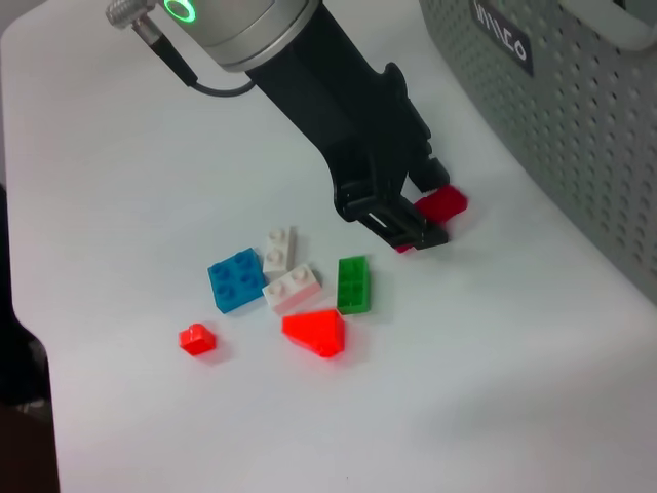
Depth to the spot at [477, 80], please. Round it. Reply in plain English. Answer: Close to 0.34 meters.
Depth to the spot at [618, 136], please. Round it. Reply in plain English. Answer: Close to 0.23 meters.
Depth to the spot at [191, 342], please. Round it. Reply in plain English. Answer: Close to 0.36 meters.
Depth to the spot at [131, 203], please. Round it. Reply in plain English. Answer: Close to 0.46 meters.
Depth to the spot at [353, 428], please. Round it. Reply in plain English. Answer: Close to 0.31 meters.
Depth to the spot at [443, 173], please. Round it. Reply in plain English. Answer: Close to 0.36 meters.
Are the camera and the spot at [447, 130] more than 0.9 meters apart? Return a boolean. Answer: False
